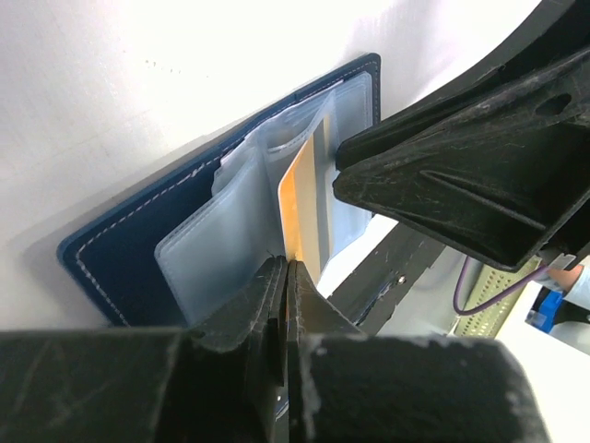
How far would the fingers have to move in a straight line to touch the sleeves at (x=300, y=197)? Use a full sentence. The sleeves at (x=300, y=197) sits 2.7 centimeters from the gripper's fingertips.
